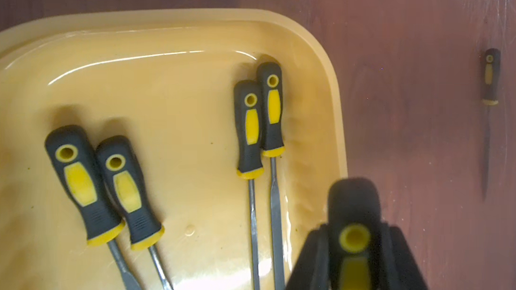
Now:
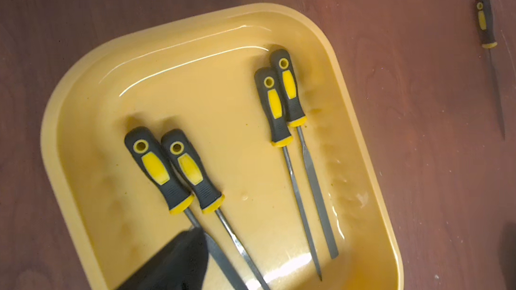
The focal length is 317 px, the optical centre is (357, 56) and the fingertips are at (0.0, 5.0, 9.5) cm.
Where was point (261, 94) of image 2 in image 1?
[238, 112]
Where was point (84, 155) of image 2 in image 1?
out of view
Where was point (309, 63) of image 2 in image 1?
[301, 86]
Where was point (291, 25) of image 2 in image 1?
[292, 40]
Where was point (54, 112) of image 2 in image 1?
out of view
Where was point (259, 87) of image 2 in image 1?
[238, 103]
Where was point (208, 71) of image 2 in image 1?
[179, 70]
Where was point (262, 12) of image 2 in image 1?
[263, 21]
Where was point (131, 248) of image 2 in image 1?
[22, 285]
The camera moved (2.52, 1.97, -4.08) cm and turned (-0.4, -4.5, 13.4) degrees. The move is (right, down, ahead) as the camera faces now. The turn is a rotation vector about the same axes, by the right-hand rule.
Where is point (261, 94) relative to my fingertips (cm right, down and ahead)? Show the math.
In image 1: (238, 112)
Lens distortion: small
Without the rotation = (238, 112) rotated by (0.4, 4.5, -13.4) degrees = (281, 131)
Shift in y = 131 - 94 = 37 px
Pixels from centre = 131 - 56 = 75 px
Depth = (focal length * move down - pixels from centre * move ahead) / shift = (317 * 1.97 - 75 * (-4.08)) / 37 = (624.49 - (-306)) / 37 = 930.49 / 37 = 25.1 cm
Right of the camera: about -7.6 cm
Down from the camera: about 2.8 cm
Offset = (right, down, depth) - fingertips = (-7.6, 2.8, 25.1) - (0.0, 5.0, 9.5) = (-7.6, -2.2, 15.6) cm
Between the fingers? no
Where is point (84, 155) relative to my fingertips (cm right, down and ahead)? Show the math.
In image 1: out of view, so can't triangulate
Estimated depth: about 18.5 cm
Right of the camera: about -16.0 cm
Down from the camera: about 5.4 cm
Offset = (right, down, depth) - fingertips = (-16.0, 5.4, 18.5) - (0.0, 5.0, 9.5) = (-16.0, 0.4, 9.0) cm
Between the fingers? no
